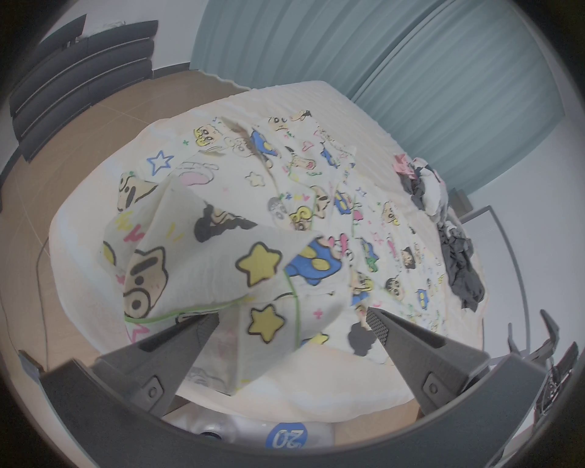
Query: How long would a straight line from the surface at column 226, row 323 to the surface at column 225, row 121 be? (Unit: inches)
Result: 9.6 in
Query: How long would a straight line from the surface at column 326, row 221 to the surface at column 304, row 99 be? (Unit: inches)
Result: 19.6 in
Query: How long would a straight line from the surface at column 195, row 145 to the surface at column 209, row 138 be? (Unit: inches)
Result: 0.9 in
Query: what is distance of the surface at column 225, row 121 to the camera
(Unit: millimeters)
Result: 185 mm
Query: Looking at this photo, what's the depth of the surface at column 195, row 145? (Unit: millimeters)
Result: 150 mm
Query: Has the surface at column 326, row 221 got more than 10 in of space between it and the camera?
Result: no
